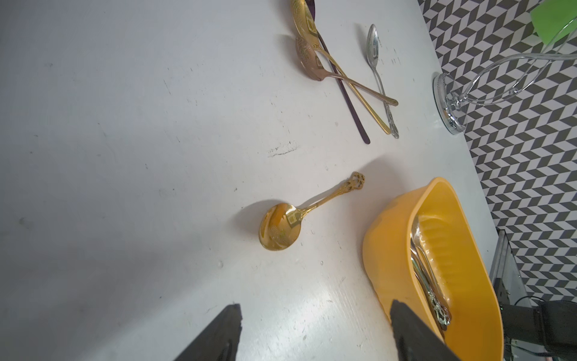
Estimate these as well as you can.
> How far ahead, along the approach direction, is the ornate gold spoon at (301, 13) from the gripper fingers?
24.9 cm
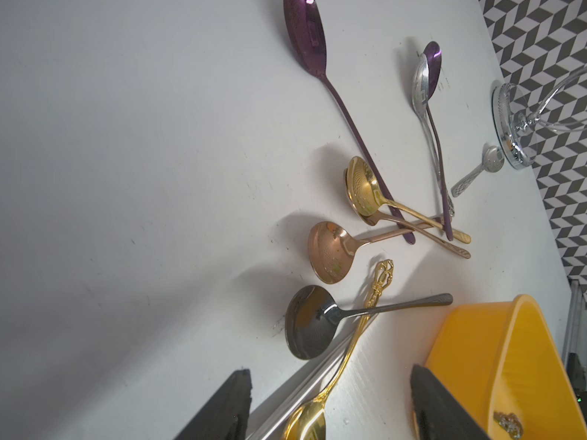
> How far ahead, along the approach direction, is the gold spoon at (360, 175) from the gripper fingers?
13.2 cm
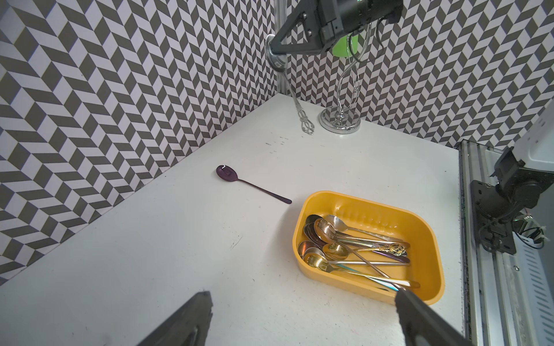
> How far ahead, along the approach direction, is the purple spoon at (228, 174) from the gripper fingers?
39.0 cm
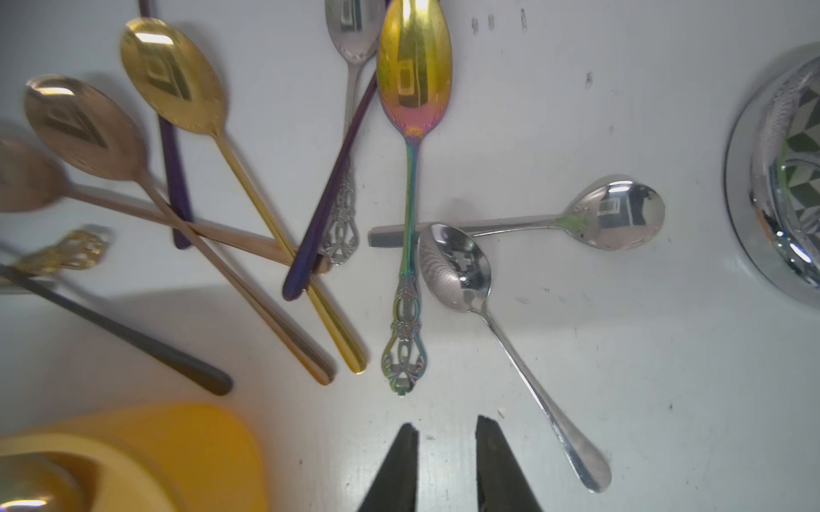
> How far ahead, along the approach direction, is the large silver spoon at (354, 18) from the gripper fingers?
15.3 cm
